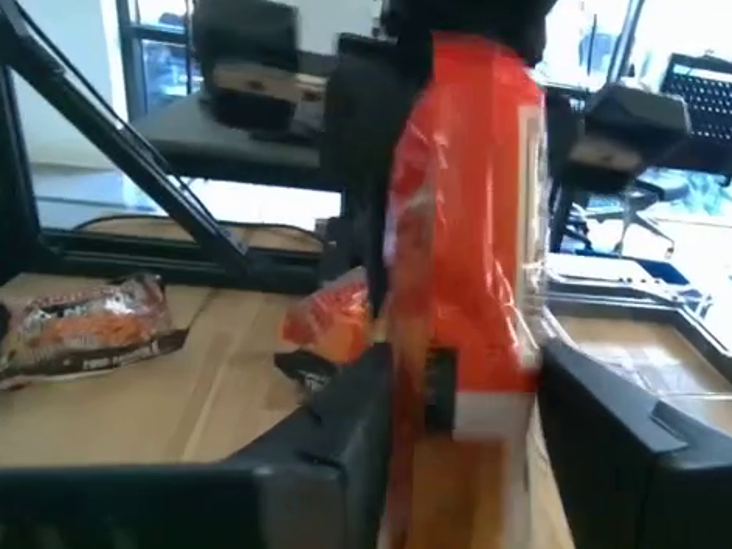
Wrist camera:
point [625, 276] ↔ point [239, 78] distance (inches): 24
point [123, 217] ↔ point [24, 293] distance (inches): 7
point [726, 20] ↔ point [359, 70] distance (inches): 149
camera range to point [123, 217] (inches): 26
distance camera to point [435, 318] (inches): 4
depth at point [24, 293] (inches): 20
